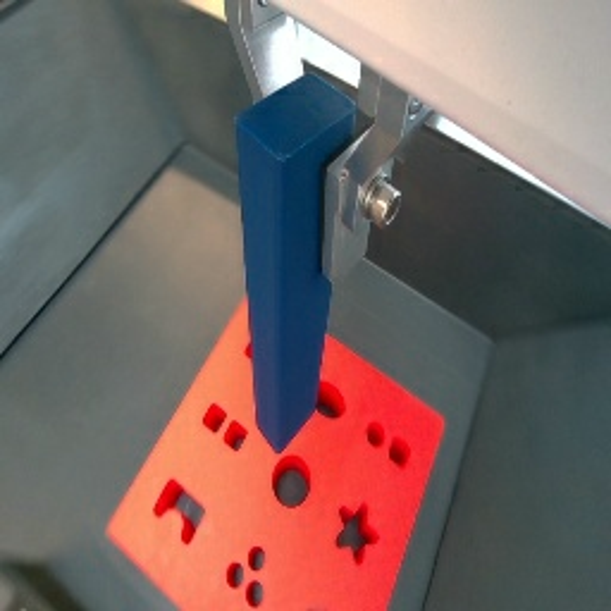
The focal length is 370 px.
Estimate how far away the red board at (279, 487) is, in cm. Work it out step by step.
Real size ≈ 22.8 cm
Edges: (172, 422), (399, 559)
Size in pixels = √((399 - 172)² + (559 - 422)²) = 265 px
Distance = focal length · real size / size in pixels = 370 · 22.8 / 265 = 31.8 cm
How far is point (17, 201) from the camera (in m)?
0.440
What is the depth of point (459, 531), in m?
0.362
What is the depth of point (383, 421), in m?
0.367
